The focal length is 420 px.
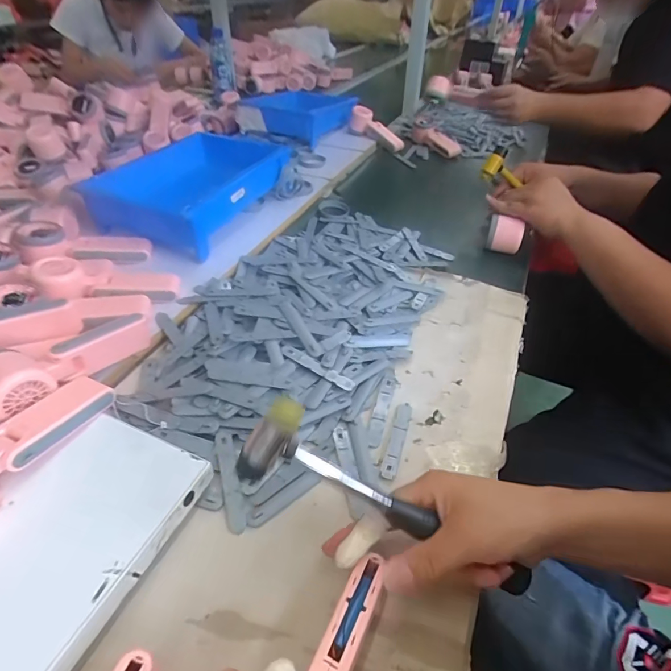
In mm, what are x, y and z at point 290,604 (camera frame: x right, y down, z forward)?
(-35, 208, 323)

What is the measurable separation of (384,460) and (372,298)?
0.801ft

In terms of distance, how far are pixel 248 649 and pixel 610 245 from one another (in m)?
0.63

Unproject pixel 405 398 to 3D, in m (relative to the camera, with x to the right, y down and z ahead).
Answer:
(0.079, 0.071, 0.470)

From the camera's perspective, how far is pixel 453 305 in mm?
598

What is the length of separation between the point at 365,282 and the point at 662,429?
481 millimetres

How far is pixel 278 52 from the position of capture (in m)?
1.64

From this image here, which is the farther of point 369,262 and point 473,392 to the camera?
point 369,262

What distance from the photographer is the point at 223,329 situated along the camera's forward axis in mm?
507

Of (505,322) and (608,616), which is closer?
(608,616)

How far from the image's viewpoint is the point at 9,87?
91.5 centimetres

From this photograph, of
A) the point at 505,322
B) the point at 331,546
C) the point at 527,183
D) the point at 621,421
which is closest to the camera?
the point at 331,546

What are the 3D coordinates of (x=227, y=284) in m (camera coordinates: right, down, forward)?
(-0.150, -0.071, 0.580)

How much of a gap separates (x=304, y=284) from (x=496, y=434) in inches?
12.04

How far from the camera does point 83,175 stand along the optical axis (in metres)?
0.85

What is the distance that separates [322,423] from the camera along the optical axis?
43.7 centimetres

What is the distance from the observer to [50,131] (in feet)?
2.78

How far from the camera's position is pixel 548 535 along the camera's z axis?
29.2 cm

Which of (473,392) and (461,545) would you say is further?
(473,392)

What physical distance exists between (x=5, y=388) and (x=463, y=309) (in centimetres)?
52.6

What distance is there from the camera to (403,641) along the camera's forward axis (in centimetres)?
30.6

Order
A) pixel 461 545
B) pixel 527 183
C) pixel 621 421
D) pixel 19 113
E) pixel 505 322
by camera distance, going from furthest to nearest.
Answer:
pixel 19 113 → pixel 527 183 → pixel 621 421 → pixel 505 322 → pixel 461 545

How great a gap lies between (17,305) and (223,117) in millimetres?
840
